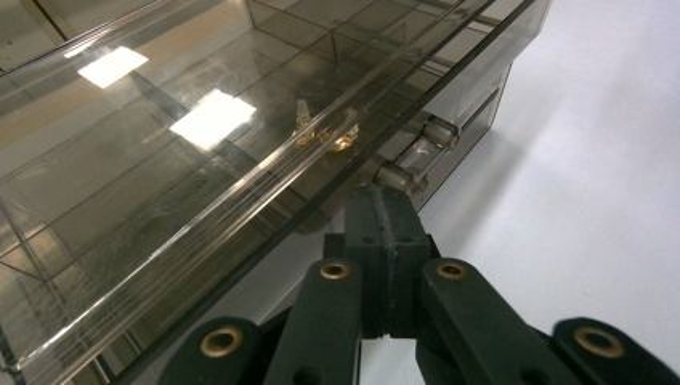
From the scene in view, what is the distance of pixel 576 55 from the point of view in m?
0.265

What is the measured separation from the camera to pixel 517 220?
19.1 cm

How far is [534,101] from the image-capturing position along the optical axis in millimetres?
241

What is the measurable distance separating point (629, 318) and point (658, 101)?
0.161 metres

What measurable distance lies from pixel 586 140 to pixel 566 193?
47 mm

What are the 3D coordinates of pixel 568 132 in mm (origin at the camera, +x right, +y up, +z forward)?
(147, 39, 223)

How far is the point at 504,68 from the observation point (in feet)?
0.628

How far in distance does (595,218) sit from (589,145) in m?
0.055

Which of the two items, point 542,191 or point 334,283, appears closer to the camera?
point 334,283

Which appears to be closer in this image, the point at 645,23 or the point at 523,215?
the point at 523,215

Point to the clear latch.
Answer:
(411, 161)

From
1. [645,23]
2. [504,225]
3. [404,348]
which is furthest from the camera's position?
[645,23]

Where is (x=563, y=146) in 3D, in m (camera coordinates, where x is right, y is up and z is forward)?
(0.140, 0.029, 0.217)

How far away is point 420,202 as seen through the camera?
0.641ft

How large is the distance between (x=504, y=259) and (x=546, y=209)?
4.2cm

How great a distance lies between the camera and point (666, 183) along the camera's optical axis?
197 mm

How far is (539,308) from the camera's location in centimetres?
16.5

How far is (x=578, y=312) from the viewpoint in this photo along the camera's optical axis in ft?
0.533
